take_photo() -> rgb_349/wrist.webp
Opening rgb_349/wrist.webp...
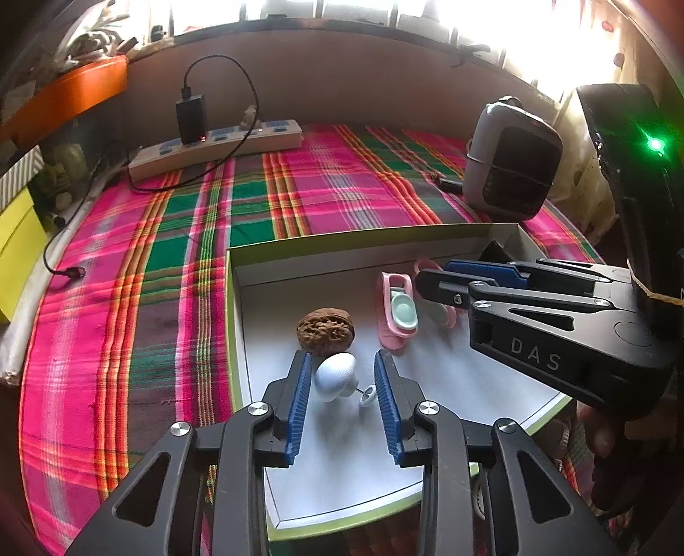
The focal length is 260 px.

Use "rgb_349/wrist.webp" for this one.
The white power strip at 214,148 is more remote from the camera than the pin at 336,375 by 16.9 cm.
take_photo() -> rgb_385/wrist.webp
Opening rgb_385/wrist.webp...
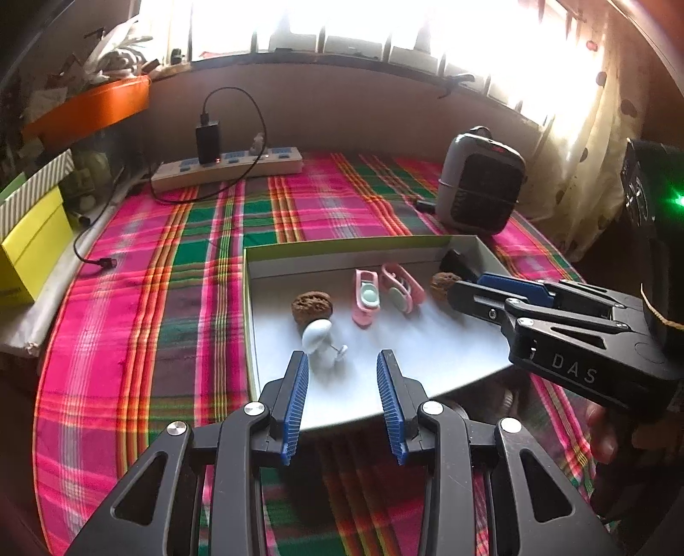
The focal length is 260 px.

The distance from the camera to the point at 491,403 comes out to 14.5 cm.
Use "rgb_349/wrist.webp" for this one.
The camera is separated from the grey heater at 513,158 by 20.8 cm.
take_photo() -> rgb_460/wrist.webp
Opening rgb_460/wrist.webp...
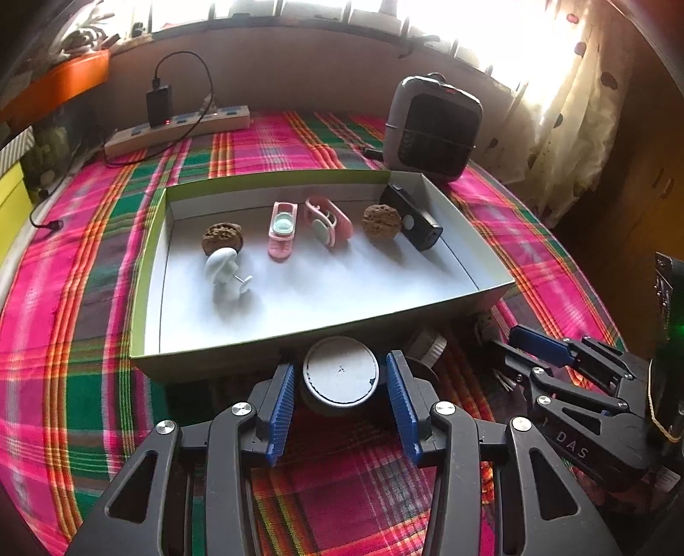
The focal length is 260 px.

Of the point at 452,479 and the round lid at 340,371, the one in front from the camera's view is the point at 452,479.
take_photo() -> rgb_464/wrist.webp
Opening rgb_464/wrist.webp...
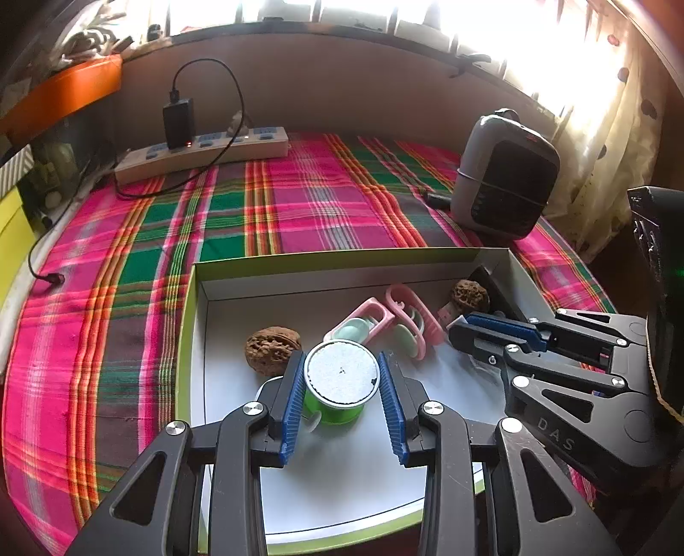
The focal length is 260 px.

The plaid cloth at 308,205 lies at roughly 24.4 cm from the camera.
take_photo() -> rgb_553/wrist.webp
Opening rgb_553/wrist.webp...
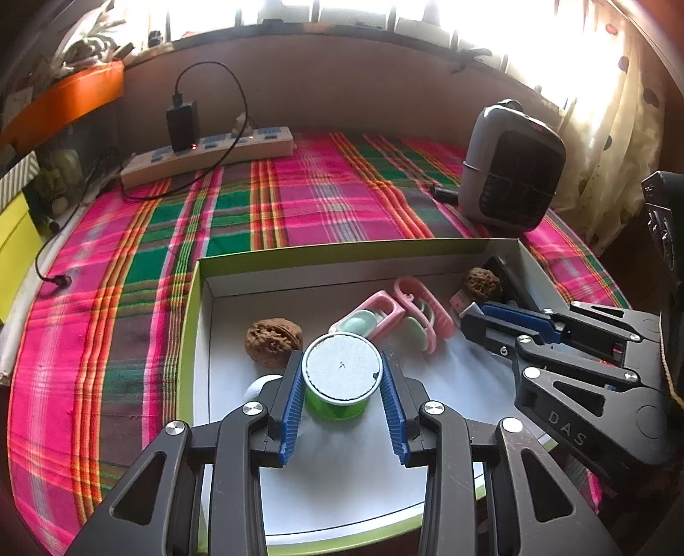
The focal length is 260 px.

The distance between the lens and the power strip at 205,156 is 27.8 cm.
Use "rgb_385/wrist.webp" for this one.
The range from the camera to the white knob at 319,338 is 16.8 cm.
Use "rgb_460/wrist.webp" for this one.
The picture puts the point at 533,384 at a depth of 11.0 cm.
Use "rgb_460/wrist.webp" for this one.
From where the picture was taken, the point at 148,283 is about 12.3 cm away.
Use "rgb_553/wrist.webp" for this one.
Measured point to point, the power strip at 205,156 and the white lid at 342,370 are 32.3 cm apart.
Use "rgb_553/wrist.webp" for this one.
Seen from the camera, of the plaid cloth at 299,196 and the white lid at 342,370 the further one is the plaid cloth.
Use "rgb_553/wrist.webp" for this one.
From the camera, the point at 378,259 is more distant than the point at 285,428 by 9.4 cm.
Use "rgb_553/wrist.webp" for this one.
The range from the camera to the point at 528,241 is 25.4 cm.
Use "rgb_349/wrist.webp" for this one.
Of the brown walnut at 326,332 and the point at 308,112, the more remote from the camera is the point at 308,112.
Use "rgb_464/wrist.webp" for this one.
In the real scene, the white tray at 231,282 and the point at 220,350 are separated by 4.1 cm, point to point.
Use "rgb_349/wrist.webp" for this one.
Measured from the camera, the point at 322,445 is 11.3 cm away.
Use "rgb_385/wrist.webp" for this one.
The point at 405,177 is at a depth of 45.4 cm.
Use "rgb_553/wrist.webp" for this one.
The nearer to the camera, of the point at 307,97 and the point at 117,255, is the point at 117,255.
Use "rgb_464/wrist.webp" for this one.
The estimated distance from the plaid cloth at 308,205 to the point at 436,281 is 13.8 cm.
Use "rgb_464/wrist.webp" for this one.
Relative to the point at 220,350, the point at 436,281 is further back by 6.1 cm.
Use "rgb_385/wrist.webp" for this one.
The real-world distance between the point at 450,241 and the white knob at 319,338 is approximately 17.8 cm.
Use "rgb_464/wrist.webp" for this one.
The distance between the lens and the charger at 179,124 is 24.7 cm.
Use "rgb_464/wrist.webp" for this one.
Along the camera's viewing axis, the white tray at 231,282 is 14.9 cm out.
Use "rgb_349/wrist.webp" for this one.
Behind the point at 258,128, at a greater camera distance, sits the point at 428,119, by 14.1 cm.
